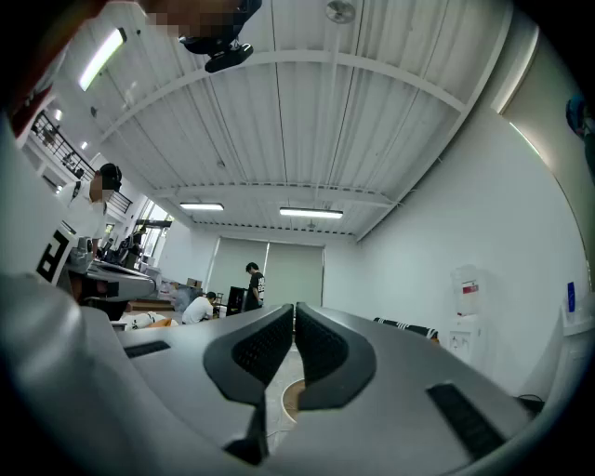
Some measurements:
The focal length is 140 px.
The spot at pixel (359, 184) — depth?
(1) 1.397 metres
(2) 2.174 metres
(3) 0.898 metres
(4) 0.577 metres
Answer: 2
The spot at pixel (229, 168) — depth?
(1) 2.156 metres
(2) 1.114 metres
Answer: 1
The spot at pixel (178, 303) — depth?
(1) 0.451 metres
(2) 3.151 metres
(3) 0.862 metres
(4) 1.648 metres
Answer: 2
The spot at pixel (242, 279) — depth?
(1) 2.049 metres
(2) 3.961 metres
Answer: 2
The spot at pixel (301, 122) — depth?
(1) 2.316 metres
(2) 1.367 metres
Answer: 2
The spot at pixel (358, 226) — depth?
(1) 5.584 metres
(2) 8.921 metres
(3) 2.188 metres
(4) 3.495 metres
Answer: 4
